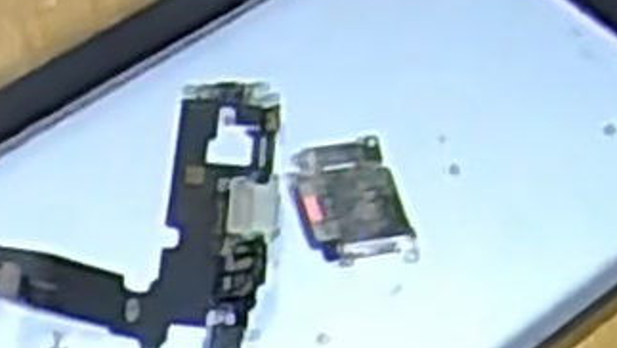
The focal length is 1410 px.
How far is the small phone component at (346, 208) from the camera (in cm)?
25.1
